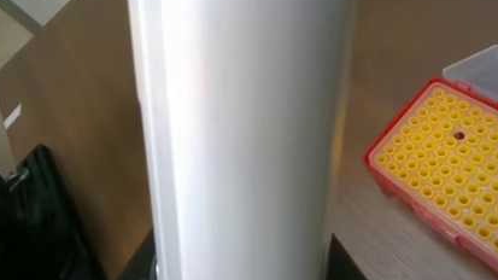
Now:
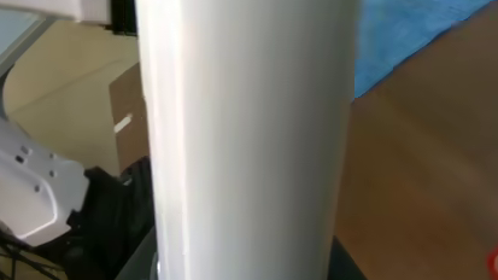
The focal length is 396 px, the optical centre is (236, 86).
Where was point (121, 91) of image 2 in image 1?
[5, 83]
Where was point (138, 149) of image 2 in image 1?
[31, 138]
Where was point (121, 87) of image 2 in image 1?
[4, 79]
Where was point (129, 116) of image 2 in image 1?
[19, 107]
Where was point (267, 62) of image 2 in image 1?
moved
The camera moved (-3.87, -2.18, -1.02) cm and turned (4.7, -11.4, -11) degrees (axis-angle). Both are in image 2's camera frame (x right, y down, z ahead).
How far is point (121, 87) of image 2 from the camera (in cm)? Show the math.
Same point in image 1: (4, 79)
Lens distortion: small
Without the rotation = (4, 79) rotated by (-4.7, 11.4, 11) degrees = (102, 77)
Parallax in x = 102 - 121 = -19 px
Pixels from centre = 102 - 236 = -134 px
Depth = (focal length · move right - pixels from centre · move ahead) / parallax = (396 · (-3.87) - (-134) · (-1.02)) / (-19) = (-1532.52 - 136.68) / (-19) = -1669.2 / (-19) = 87.9 cm
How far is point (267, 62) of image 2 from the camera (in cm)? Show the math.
Same point in image 1: it moved, so can't triangulate
Depth ≈ 4.8 cm
